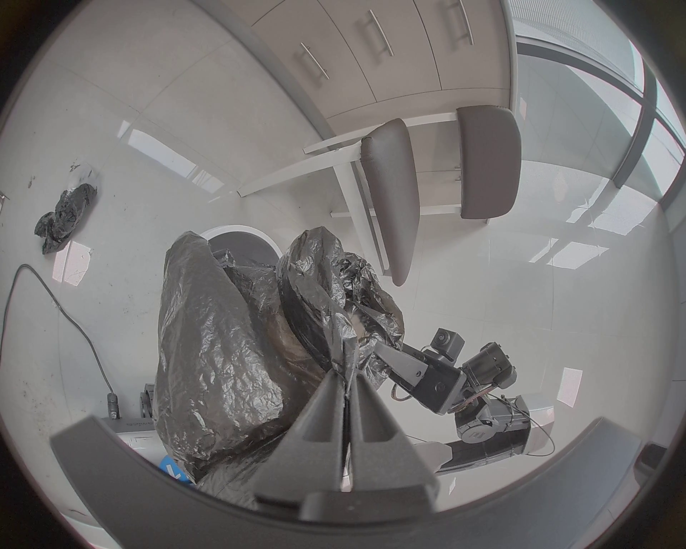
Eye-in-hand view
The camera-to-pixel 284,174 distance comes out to 0.379 meters.
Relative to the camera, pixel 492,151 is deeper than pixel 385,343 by 0.219 meters.
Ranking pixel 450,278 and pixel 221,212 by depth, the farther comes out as pixel 450,278.
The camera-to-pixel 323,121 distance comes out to 0.651 meters.
